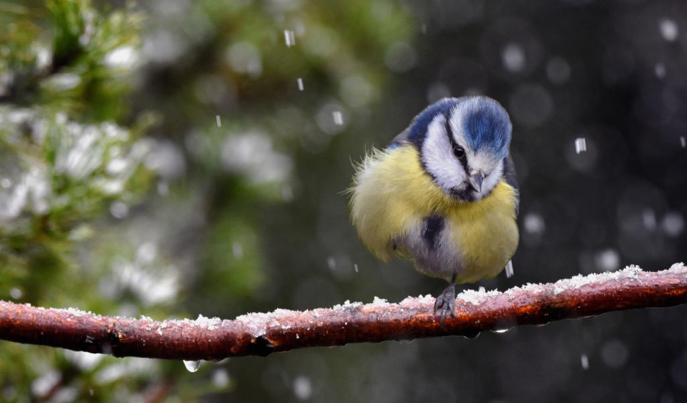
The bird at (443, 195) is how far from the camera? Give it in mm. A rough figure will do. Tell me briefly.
Roughly 340 mm from the viewpoint.
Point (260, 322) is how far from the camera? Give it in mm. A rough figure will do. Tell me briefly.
Roughly 230 mm from the viewpoint.
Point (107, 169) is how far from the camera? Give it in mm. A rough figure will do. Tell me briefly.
Roughly 266 mm from the viewpoint.
